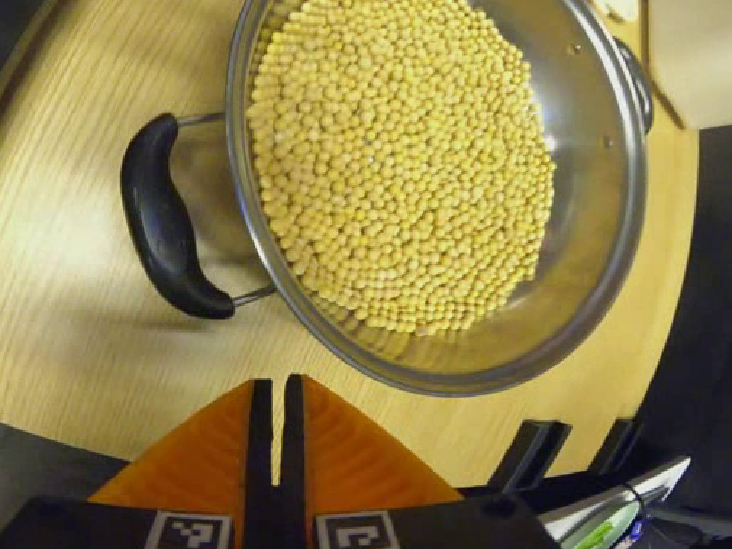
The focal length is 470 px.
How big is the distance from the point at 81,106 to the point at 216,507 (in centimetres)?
18.2

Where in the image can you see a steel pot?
(592,139)

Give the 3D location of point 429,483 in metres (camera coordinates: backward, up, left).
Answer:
(-0.094, -0.053, -0.016)

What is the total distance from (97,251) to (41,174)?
46 millimetres

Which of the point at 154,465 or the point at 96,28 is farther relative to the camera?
the point at 96,28

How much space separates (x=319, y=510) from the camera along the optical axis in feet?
0.271

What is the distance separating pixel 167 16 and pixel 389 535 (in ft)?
0.756

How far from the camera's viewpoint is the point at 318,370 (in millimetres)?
236

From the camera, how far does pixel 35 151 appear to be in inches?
6.00

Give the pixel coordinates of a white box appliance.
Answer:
(718, 41)

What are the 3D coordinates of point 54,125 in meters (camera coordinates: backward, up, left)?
(-0.154, 0.068, 0.131)

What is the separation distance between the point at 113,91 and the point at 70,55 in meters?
0.029

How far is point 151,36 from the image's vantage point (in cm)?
16.6

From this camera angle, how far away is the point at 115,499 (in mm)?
76

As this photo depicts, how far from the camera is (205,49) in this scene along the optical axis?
17.9 centimetres

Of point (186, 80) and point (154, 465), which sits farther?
point (186, 80)

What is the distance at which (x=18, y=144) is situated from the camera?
148mm

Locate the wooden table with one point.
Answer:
(70,241)

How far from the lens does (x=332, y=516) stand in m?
0.077
